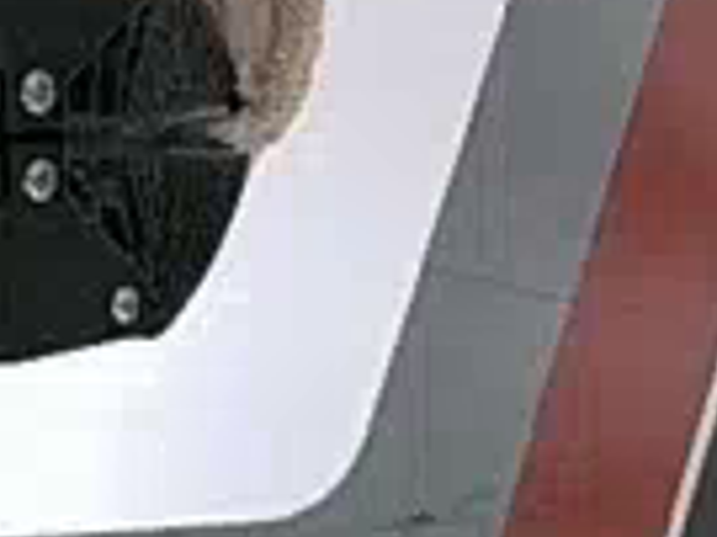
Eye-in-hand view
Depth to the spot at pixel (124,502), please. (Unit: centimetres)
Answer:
41.9 cm
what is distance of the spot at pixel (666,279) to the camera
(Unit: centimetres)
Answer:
253.9 cm
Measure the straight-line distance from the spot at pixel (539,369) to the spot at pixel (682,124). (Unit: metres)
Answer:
0.631 m
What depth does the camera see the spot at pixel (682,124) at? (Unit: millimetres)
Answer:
2398 mm
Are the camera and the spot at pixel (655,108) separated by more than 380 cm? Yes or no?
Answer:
no
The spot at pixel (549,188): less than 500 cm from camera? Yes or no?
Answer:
yes
